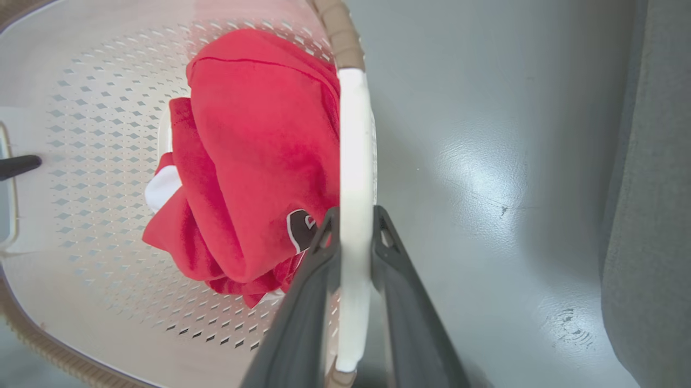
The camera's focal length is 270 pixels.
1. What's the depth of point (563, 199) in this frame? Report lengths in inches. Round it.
Approximately 12 in.
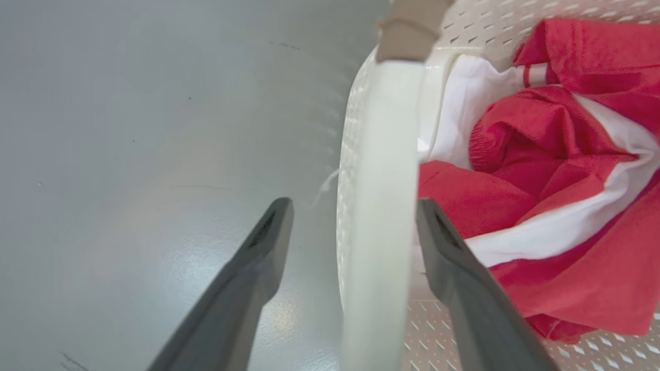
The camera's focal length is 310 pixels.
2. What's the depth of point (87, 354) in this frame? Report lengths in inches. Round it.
Approximately 9 in.
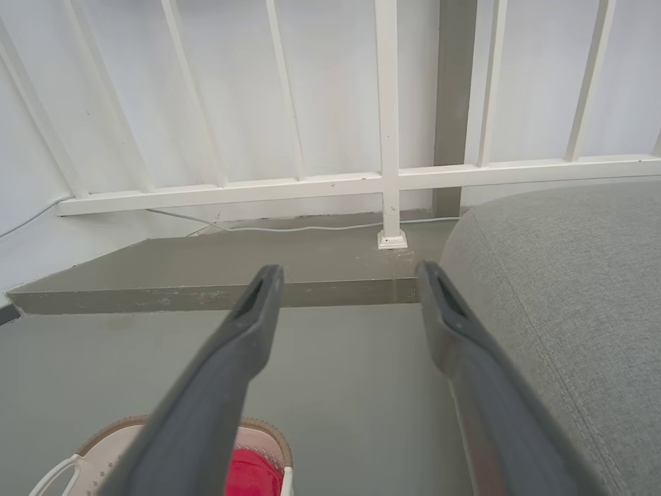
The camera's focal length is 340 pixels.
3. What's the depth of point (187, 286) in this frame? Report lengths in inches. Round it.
Approximately 32 in.
